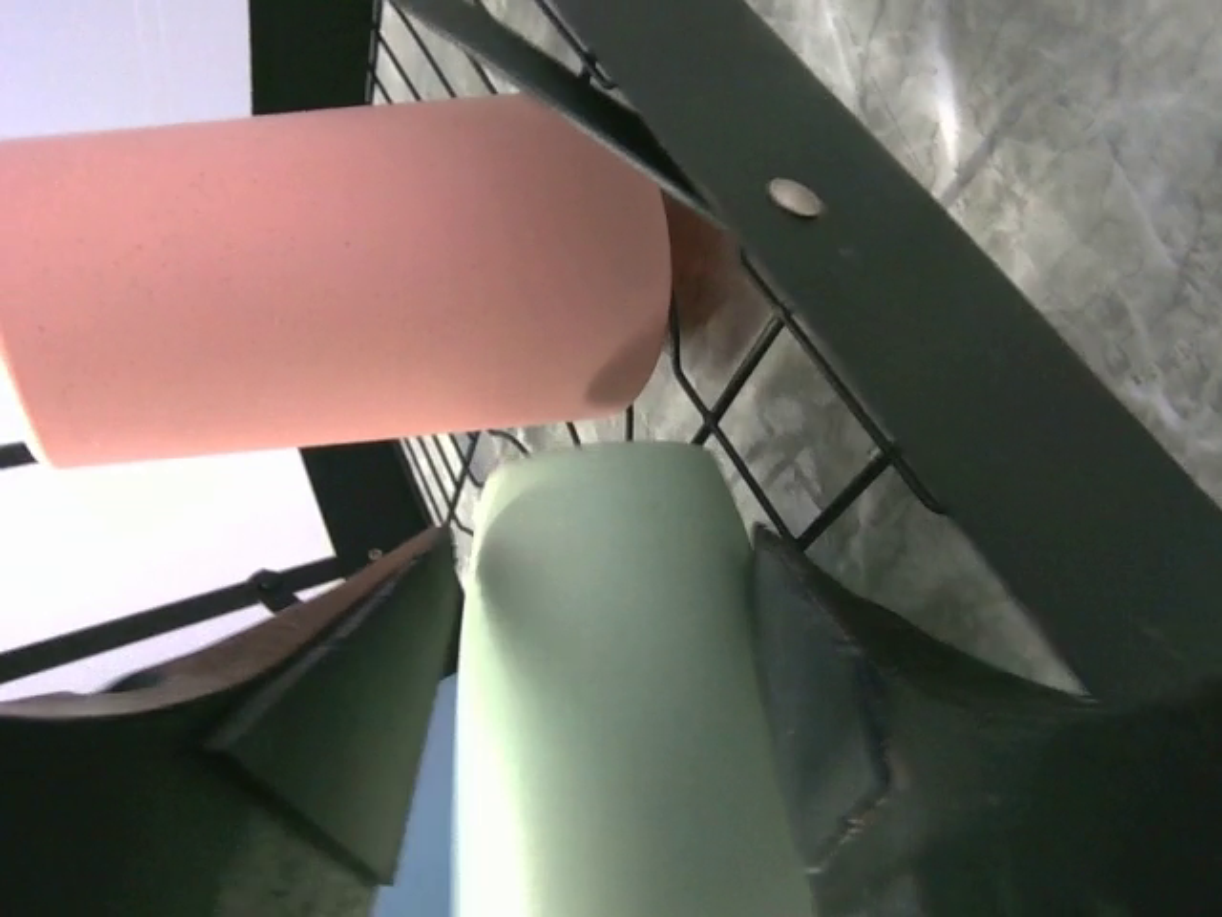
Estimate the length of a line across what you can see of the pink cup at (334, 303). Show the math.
Actual span ≈ 6.8 cm
Edge pixels: (318, 113), (346, 440)
Span in pixels = √((346 - 318)² + (440 - 113)²) = 328 px
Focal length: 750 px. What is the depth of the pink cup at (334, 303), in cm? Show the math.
Distance = focal length · actual span / span in pixels = 750 · 6.8 / 328 = 15.5 cm
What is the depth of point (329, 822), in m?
0.092
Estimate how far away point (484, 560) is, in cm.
13.9
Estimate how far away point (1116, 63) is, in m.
0.117
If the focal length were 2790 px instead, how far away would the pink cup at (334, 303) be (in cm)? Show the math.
Distance = focal length · actual span / span in pixels = 2790 · 6.8 / 328 = 57.8 cm
